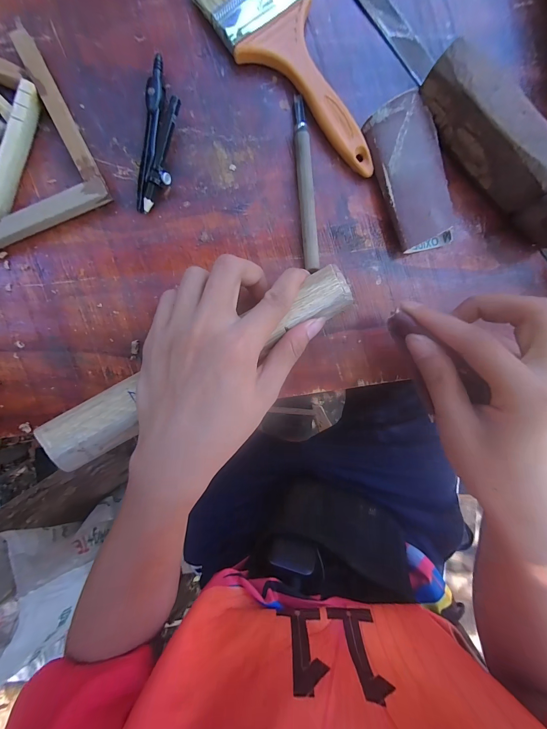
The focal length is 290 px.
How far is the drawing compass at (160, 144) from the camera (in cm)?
21.6
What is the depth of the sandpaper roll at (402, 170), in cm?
22.0
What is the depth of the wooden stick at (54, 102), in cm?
21.2
